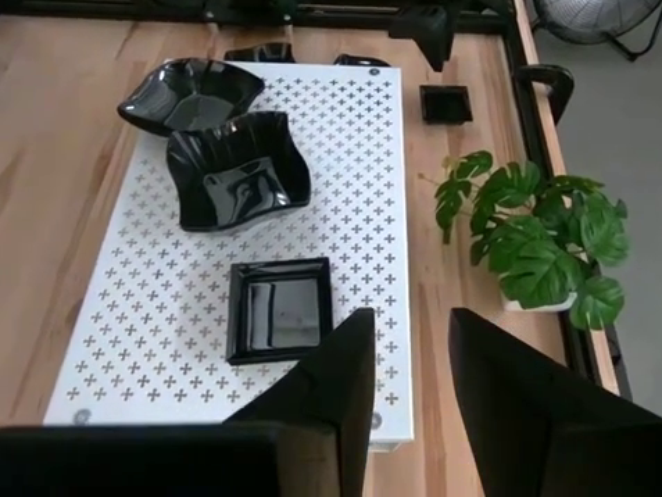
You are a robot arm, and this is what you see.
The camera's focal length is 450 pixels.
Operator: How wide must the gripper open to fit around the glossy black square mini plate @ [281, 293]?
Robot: 6.1 cm
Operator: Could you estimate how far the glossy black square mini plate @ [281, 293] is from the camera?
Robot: 28.4 cm
